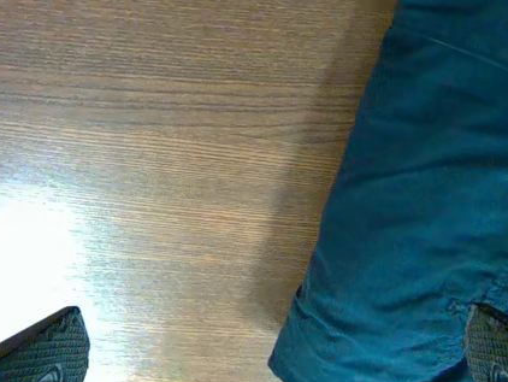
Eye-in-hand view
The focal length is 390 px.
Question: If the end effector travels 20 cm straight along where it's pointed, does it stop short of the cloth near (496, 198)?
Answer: nope

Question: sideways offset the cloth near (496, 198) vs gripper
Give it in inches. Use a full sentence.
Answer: I need to move sideways to line up with the cloth near (496, 198), and the move is 5.3 in to the right.

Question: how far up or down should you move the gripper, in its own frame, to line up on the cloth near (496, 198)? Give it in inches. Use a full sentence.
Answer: The up/down move of the end effector in its own frame that lines it up with the cloth near (496, 198) is 1.5 in down.

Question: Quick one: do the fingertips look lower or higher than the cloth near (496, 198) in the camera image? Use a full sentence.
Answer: In the camera image, the fingertips appear lower than the cloth near (496, 198).

